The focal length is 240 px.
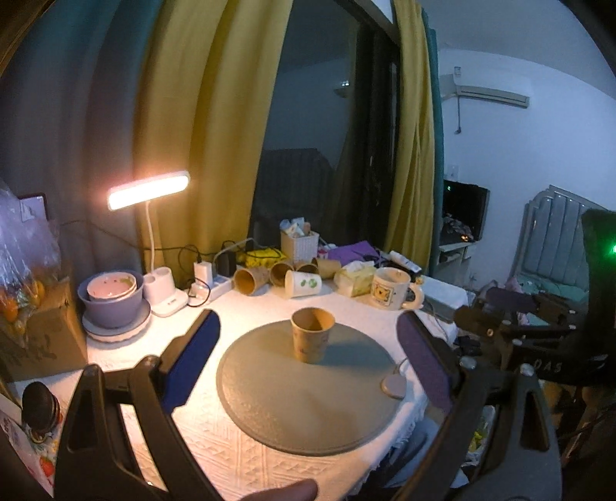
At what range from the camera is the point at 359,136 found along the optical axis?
48.86 inches

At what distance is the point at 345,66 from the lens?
1.05 metres

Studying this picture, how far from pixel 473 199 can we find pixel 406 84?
44.25 inches

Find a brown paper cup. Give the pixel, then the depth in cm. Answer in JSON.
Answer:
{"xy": [311, 334], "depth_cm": 35.0}

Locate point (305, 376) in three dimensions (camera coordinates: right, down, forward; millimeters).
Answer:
(-1, 208, 349)

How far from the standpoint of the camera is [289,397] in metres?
0.30

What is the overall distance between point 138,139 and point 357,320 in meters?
0.62

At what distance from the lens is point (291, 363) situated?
37.7cm

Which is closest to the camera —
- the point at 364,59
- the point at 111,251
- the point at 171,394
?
the point at 171,394

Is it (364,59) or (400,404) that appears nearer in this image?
(400,404)

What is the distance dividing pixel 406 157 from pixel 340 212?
1.672 ft

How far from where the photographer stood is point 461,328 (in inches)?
5.75

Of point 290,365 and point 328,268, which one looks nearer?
point 290,365

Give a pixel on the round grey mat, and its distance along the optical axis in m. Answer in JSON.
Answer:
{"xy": [270, 401], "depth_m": 0.293}

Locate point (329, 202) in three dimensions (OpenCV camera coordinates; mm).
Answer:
(132, -266, 1289)

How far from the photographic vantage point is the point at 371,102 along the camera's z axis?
112.7 cm

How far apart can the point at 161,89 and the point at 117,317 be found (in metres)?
0.47

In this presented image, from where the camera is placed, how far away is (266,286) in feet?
2.16

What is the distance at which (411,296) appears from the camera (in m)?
0.58
